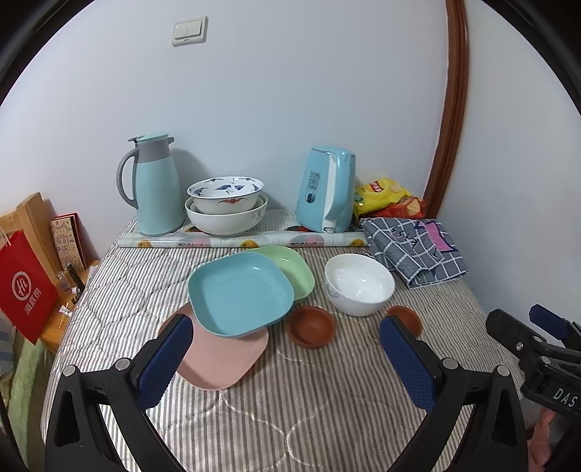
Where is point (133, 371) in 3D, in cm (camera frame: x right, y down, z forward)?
(-5.7, 4.4, 5.9)

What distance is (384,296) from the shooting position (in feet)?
1.117

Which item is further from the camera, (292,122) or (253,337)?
(292,122)

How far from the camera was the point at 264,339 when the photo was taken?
0.286 metres

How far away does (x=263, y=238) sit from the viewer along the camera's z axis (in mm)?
476

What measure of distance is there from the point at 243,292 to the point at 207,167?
39.1 centimetres

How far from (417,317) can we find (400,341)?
0.996 feet

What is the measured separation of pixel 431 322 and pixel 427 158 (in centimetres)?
56.5

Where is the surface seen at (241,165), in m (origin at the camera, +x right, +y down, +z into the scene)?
(-0.123, -0.236, 0.562)

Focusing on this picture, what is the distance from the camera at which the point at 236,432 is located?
196mm

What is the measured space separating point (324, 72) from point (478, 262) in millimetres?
699

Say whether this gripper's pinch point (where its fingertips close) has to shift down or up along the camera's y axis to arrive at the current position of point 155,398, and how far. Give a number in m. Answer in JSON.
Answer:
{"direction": "down", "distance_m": 0.022}

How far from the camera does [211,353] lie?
28.0cm

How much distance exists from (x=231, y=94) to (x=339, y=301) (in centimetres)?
53.2

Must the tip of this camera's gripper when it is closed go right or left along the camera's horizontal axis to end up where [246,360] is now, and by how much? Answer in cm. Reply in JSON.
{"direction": "left", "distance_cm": 5.4}

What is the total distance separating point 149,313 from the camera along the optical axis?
318 mm

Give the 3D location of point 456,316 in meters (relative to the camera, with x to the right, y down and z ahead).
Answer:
(0.358, 0.135, 0.357)

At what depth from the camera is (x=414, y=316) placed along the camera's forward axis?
1.082 ft

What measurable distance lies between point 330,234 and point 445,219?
48.9cm

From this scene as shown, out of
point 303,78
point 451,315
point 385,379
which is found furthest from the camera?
point 303,78

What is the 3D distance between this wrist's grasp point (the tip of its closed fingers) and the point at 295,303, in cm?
22.3

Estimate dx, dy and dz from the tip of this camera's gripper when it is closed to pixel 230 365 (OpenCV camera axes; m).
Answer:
(-0.076, 0.118, 0.137)

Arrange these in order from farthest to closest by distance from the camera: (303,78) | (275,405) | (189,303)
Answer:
(303,78)
(189,303)
(275,405)

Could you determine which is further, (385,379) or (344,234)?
(344,234)

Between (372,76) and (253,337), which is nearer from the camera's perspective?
(253,337)

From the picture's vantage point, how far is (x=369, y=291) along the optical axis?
1.247 feet

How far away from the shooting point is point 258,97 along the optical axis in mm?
462
